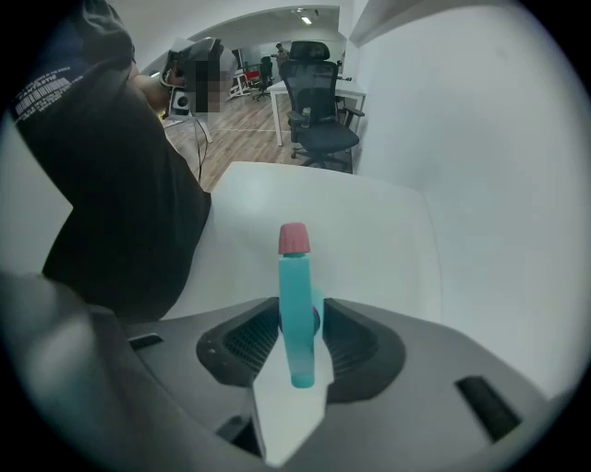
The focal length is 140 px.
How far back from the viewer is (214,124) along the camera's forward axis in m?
2.182

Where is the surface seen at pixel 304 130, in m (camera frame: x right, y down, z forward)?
(0.037, -0.869, 1.035)

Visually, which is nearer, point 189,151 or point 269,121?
point 189,151

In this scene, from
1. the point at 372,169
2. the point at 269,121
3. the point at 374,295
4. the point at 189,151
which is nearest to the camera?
the point at 374,295

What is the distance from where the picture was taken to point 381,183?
1.117ft

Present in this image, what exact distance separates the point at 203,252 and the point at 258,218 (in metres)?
0.147

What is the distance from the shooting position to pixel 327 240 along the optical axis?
10.93 inches

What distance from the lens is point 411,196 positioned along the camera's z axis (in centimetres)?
32.1

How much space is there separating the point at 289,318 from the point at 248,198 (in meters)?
0.309

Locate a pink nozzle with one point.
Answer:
[293, 238]

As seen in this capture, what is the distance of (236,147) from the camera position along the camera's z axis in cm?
171.9

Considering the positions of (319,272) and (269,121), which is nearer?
(319,272)

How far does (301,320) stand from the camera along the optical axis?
0.079m

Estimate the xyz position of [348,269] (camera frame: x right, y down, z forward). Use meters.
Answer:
(0.091, 0.070, 0.248)

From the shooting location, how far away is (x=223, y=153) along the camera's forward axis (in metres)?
1.662

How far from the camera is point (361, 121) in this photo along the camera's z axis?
107.5cm

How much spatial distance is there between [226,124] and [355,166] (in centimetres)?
260.5

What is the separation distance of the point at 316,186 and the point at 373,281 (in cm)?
25.1
